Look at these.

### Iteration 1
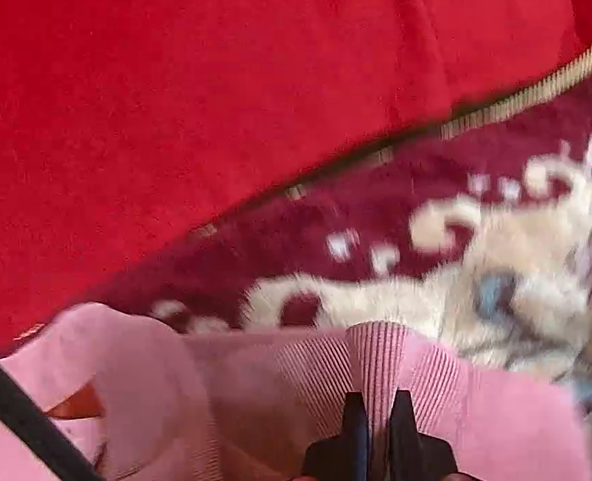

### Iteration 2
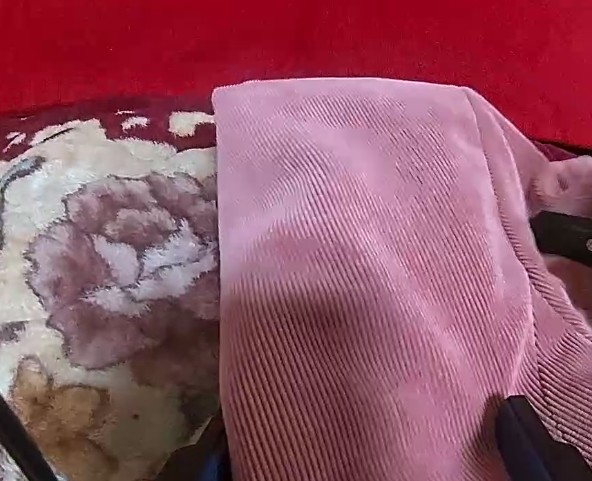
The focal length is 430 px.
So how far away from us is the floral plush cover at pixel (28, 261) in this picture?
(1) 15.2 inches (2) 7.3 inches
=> 2
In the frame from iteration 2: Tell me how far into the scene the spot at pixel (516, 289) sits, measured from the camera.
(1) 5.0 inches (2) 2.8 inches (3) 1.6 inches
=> 1
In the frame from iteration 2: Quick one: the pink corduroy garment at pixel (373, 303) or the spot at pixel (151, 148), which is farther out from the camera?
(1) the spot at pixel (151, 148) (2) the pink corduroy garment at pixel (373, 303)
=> 1
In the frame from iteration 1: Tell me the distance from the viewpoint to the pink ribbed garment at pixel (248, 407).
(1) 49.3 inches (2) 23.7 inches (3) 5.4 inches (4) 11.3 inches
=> 3
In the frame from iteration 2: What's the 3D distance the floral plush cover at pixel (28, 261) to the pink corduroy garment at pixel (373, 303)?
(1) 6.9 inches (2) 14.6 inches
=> 1
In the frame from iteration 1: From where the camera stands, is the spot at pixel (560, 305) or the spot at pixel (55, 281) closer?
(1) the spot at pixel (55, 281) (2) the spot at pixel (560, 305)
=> 2
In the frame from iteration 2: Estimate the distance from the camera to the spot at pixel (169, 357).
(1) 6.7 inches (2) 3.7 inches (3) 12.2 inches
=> 1
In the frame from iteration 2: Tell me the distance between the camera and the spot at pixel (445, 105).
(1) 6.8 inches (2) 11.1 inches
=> 1
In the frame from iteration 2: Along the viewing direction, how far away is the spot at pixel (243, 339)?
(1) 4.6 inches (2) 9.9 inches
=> 1
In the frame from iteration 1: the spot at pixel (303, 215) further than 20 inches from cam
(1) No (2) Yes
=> 1
